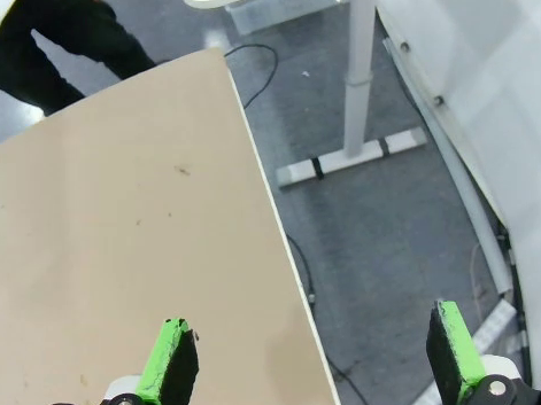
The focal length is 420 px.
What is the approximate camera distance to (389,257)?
1136mm

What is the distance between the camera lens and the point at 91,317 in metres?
0.358

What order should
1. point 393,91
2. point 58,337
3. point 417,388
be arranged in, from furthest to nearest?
1. point 393,91
2. point 417,388
3. point 58,337

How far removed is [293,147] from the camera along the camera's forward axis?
1309 mm

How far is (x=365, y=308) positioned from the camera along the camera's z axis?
1095 millimetres

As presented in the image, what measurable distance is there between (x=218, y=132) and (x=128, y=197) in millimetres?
115

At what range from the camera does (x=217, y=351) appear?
1.134ft

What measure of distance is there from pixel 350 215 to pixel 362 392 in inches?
19.93

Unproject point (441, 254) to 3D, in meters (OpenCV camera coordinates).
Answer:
(0.497, 0.149, 1.126)

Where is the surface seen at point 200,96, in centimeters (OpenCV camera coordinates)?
(-7.6, -11.6, 43.8)

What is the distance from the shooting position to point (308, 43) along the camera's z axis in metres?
1.475

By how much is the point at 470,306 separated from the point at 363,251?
14.08 inches

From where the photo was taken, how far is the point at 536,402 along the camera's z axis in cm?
8.0

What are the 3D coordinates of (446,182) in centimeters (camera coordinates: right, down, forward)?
(54.2, -6.1, 119.8)

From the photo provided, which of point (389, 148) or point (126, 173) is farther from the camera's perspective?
point (389, 148)

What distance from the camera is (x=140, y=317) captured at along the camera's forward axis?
14.09 inches

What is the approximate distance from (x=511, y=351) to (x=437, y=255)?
362 millimetres

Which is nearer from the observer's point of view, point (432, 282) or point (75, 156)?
point (75, 156)

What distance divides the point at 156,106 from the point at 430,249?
3.092 feet

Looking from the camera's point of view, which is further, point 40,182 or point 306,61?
point 306,61

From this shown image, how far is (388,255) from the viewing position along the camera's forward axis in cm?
113.9

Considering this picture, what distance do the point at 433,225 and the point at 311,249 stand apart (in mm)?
370

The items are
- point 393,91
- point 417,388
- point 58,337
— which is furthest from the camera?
point 393,91
